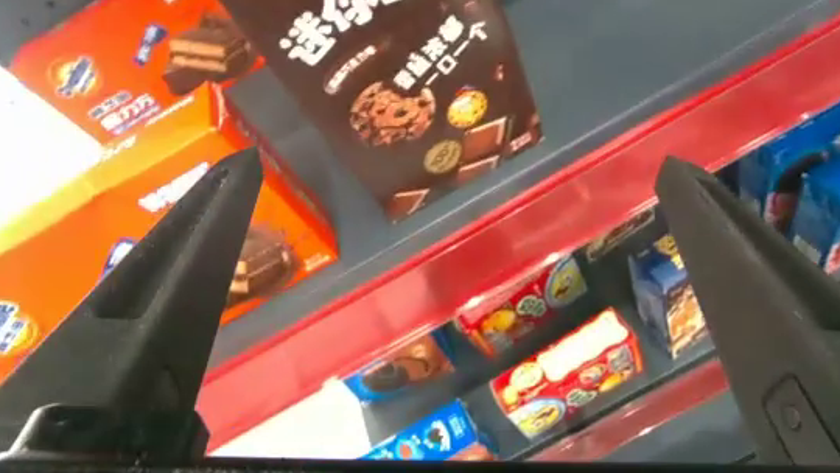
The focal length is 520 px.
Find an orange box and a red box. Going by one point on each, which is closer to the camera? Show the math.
Orange box: pixel (5, 296), depth ≈ 20.4 cm
Red box: pixel (579, 369), depth ≈ 47.6 cm
Depths: 20.4 < 47.6
Closer to the camera: orange box
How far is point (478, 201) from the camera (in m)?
0.235
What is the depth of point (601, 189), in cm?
23.4
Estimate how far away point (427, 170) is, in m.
0.227
